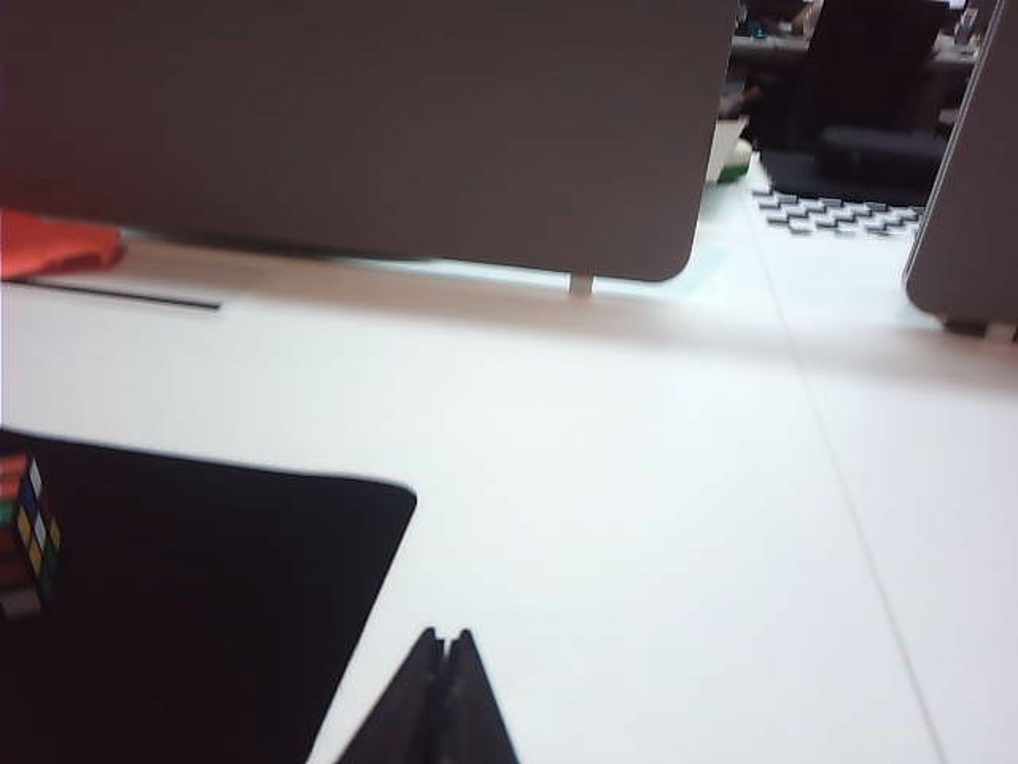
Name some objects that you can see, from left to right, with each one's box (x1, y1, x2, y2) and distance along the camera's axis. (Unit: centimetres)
1. rubik's cube: [0, 454, 62, 621], 34.6 cm
2. black mat: [0, 441, 415, 764], 36.2 cm
3. orange cloth: [0, 210, 121, 280], 72.7 cm
4. black and white checkerboard: [752, 189, 924, 237], 102.0 cm
5. black mat: [760, 150, 929, 207], 119.1 cm

